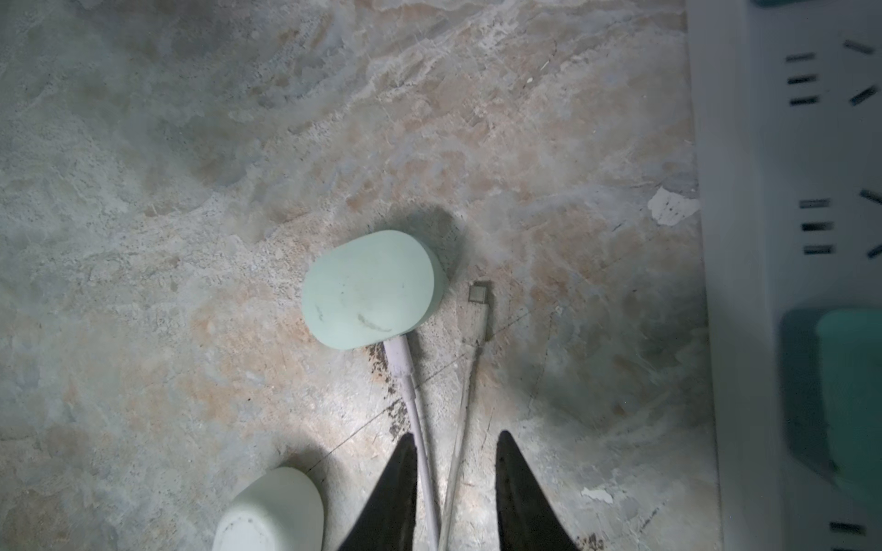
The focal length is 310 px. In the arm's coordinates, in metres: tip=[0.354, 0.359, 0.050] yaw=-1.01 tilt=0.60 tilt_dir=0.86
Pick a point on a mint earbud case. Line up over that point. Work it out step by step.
Mint earbud case: pixel (370, 288)
Where the gripper would land: (469, 406)
Gap right in the picture ~ -0.035 m
Gap up in the picture ~ 0.047 m
Picture right, in the arm's axes = (cos(yaw), sin(yaw)) = (cos(-1.01), sin(-1.01)) = (0.532, -0.847)
Picture up, in the arm's axes = (-sin(yaw), cos(yaw)) = (0.847, 0.532)
Move = gap right * picture right + gap up * picture up = -0.035 * (0.532, -0.847) + 0.047 * (0.847, 0.532) = (0.021, 0.055) m
New position = tip + move = (0.354, 0.359) + (0.021, 0.055) = (0.375, 0.414) m
Distance to move = sqrt(0.021**2 + 0.055**2) = 0.059 m
Lined up already (within 0.02 m)? 0.059 >= 0.02, so no
